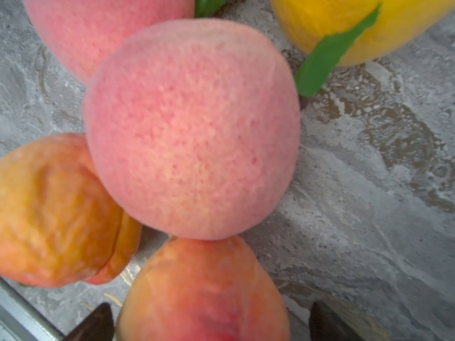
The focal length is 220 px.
**Question:** Moving forward 90 mm along where it's aimed, does the hand stay short of the orange-red peach located at (84,25)?
**Answer:** No

**Question:** Is the gripper's aim off the orange-red peach located at (84,25) by no more than 50 mm?
**Answer:** No

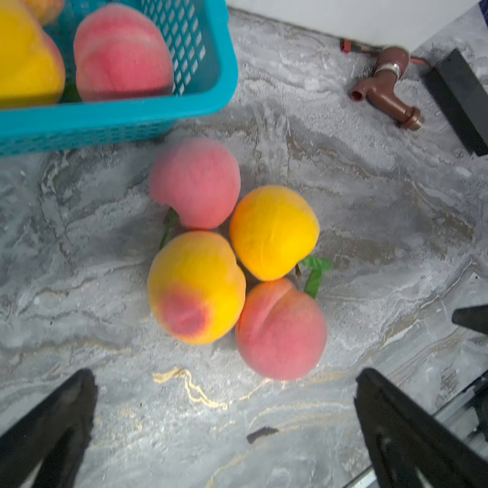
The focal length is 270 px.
**Question:** Moving forward 40 mm along where it's aimed, does the hand stay short of the pink-red peach located at (281,326)?
**Answer:** Yes

**Question:** Is the gripper's aim off the orange-yellow peach located at (194,277) by no more than 50 mm?
**Answer:** Yes

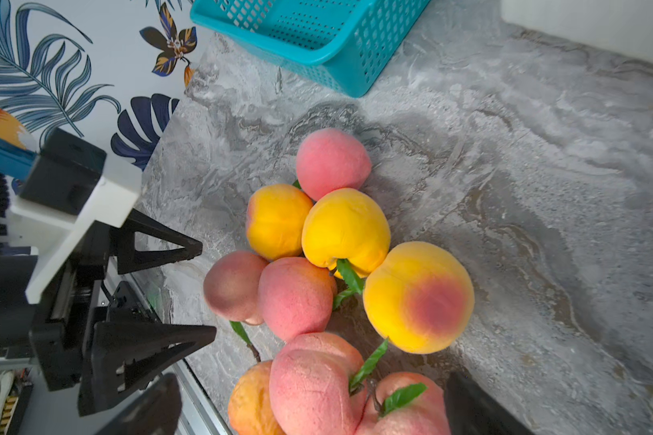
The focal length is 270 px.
**Question:** Moving forward 50 mm along where it's aimed, does the hand stay short of the green leaf located at (373,359)?
**Answer:** Yes

**Question:** Is the gripper's aim off the yellow peach located at (419,289) by no more than 40 mm?
**Answer:** No

